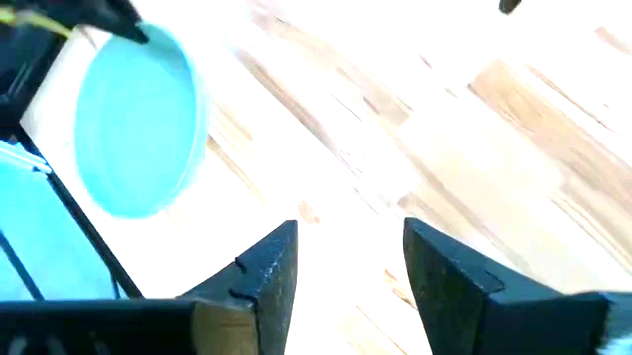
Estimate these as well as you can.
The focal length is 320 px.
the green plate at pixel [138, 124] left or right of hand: Left
